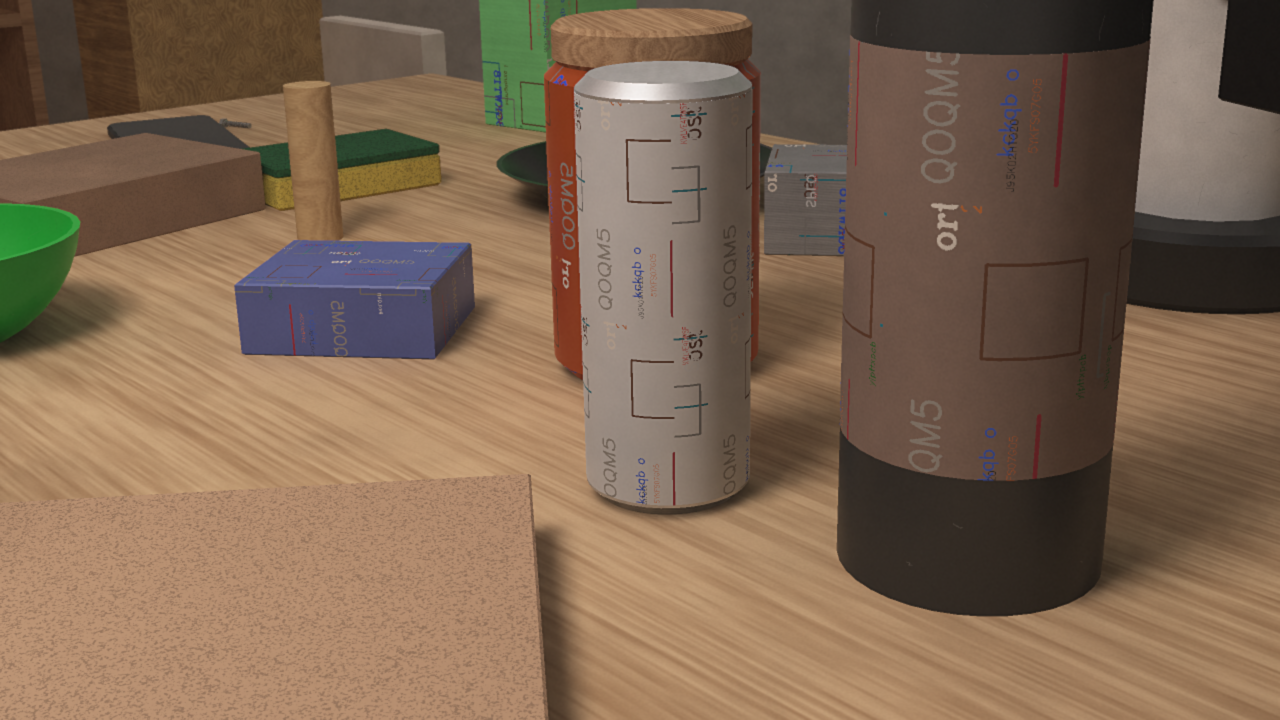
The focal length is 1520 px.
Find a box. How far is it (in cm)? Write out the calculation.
Position in the image: (356, 299)
Endpoints: (235, 297), (474, 301)
Apparent size = √((474 − 235)² + (301 − 297)²) = 239 px
Actual size ≈ 10.4 cm
Depth = focal length × actual size ÷ apparent size = 1520 × 10.4 ÷ 239 = 66.1 cm
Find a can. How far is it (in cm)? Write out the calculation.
Position in the image: (665, 281)
Endpoints: (663, 61), (663, 514)
Apparent size = 514 − 61 = 453 px
Actual size ≈ 13.8 cm
Depth = focal length × actual size ÷ apparent size = 1520 × 13.8 ÷ 453 = 46.3 cm
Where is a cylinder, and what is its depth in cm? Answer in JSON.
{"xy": [313, 160], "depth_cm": 78.3}
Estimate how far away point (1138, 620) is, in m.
0.407
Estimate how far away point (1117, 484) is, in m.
0.490
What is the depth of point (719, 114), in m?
0.435
